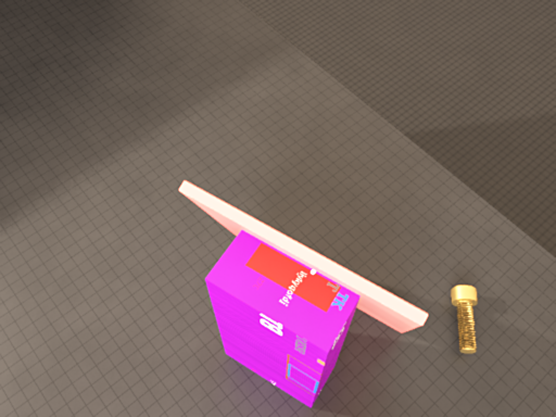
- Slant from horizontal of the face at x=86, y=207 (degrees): 0
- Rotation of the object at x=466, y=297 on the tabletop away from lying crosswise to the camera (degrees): 84
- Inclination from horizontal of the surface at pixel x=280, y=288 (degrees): 0
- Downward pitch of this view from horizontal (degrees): 59
